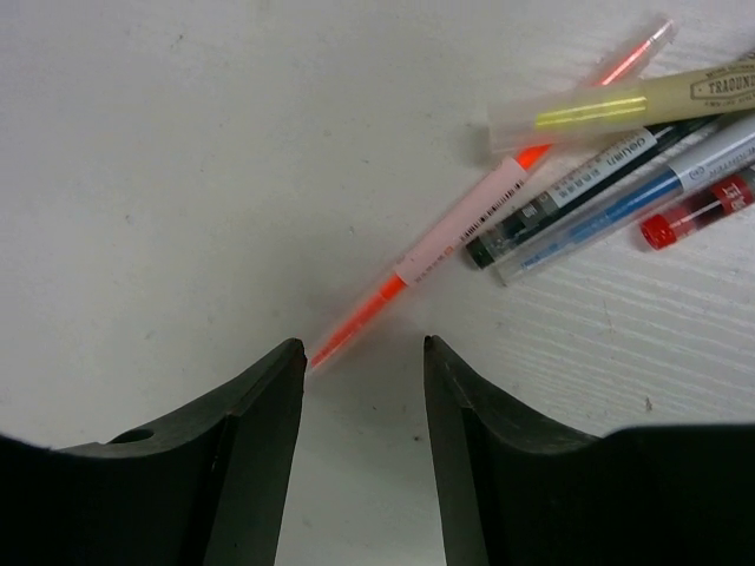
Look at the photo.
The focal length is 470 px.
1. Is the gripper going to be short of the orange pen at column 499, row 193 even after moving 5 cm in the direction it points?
no
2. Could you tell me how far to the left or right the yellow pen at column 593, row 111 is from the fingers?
right: 6.1 cm
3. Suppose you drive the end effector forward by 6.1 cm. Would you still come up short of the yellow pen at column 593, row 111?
no
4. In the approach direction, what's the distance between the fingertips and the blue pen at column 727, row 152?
approximately 2.2 cm
